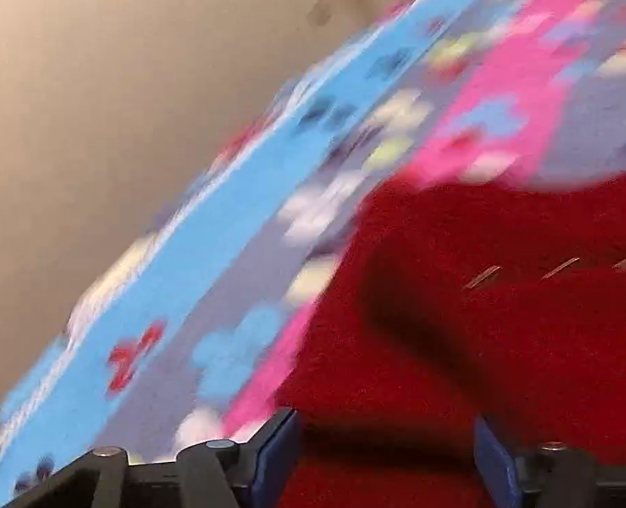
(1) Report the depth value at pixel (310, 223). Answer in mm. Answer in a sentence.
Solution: The z-distance from the camera to pixel (310, 223) is 389 millimetres.
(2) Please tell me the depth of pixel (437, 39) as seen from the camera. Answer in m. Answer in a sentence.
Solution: In this image, the depth of pixel (437, 39) is roughly 0.606 metres.
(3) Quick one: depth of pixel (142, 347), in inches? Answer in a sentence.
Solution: Pixel (142, 347) appears at a camera distance of 14.3 inches.
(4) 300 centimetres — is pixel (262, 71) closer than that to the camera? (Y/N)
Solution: Y
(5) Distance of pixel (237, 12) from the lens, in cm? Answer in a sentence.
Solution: Relative to the camera, pixel (237, 12) sits at a depth of 156.5 centimetres.
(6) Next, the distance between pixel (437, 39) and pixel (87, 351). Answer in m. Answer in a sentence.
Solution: The Euclidean distance from pixel (437, 39) to pixel (87, 351) measures 0.531 metres.
